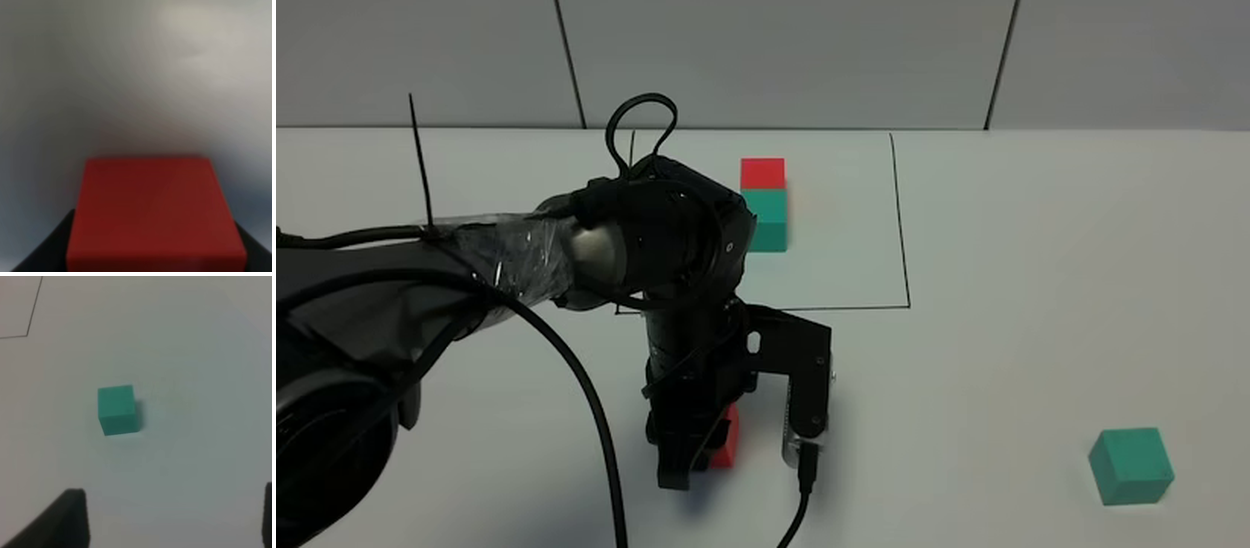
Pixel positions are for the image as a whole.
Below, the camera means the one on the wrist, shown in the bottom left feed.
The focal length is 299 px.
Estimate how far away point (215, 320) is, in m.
0.451
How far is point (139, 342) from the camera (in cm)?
43.0
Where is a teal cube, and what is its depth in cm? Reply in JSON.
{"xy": [116, 410], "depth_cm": 31.8}
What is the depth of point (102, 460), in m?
0.330
